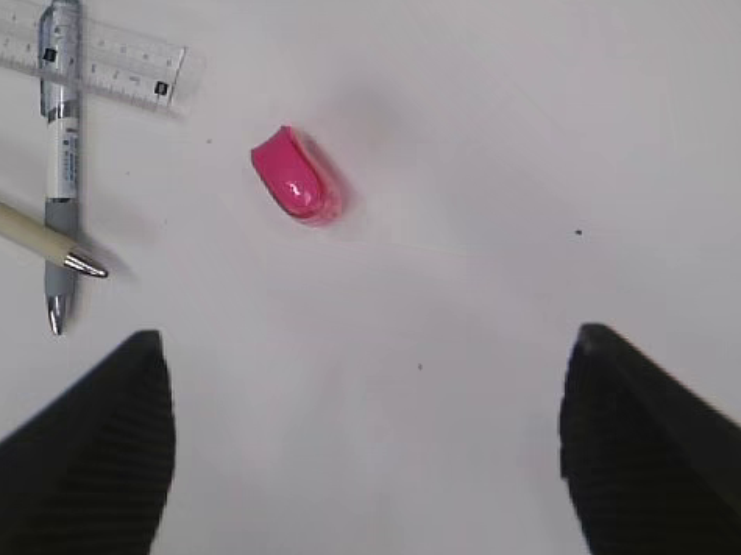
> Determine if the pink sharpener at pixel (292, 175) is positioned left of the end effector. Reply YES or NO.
YES
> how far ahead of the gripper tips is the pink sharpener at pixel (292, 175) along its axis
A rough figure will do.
The pink sharpener at pixel (292, 175): 6 in.
